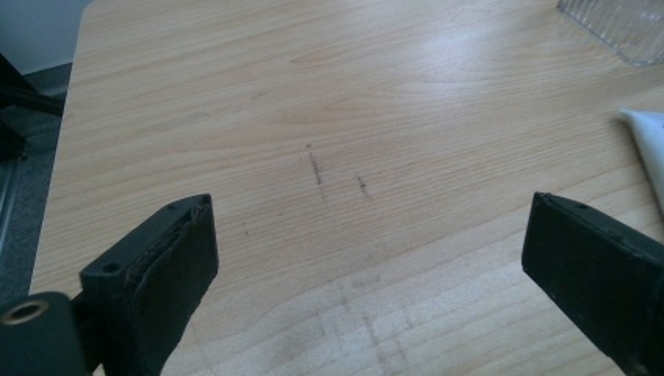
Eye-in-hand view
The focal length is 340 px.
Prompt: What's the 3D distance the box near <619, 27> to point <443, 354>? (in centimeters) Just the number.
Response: 23.3

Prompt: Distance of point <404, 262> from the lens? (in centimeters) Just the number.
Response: 15.5

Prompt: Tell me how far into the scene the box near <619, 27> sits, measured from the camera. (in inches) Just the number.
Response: 8.5

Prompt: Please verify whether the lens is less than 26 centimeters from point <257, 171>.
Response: yes

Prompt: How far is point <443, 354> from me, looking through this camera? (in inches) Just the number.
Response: 5.2

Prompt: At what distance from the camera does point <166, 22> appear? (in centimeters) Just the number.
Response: 29.1

